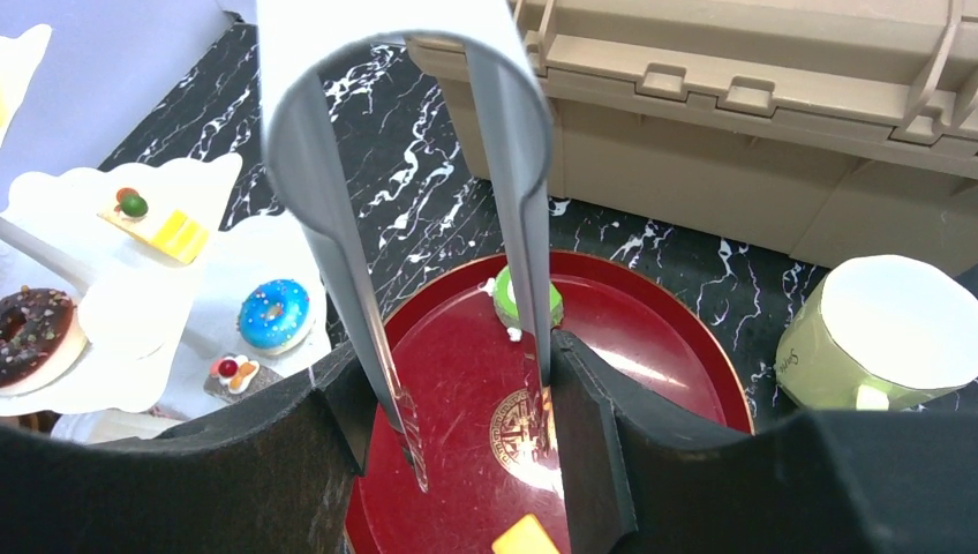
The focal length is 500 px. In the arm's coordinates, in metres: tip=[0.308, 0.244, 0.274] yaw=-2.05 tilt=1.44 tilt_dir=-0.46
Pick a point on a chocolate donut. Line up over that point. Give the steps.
Chocolate donut: pixel (38, 320)
Going straight down, the gripper lands at: (536, 492)
Error right in the image ~ -0.287 m
Error up in the image ~ 0.082 m
Image right, in the arm's axes = (cos(yaw), sin(yaw)) = (cos(-2.05), sin(-2.05)) = (-0.461, -0.887)
Image up, in the arm's axes = (-sin(yaw), cos(yaw)) = (0.887, -0.461)
Move = error right * image right + error up * image up = -0.287 * (-0.461, -0.887) + 0.082 * (0.887, -0.461) = (0.205, 0.217) m
Goal = tip + move = (0.308, 0.244) + (0.205, 0.217) = (0.513, 0.461) m
Distance to move = sqrt(0.205**2 + 0.217**2) = 0.299 m
Lined up before the move (within 0.02 m)? 0.299 >= 0.02, so no
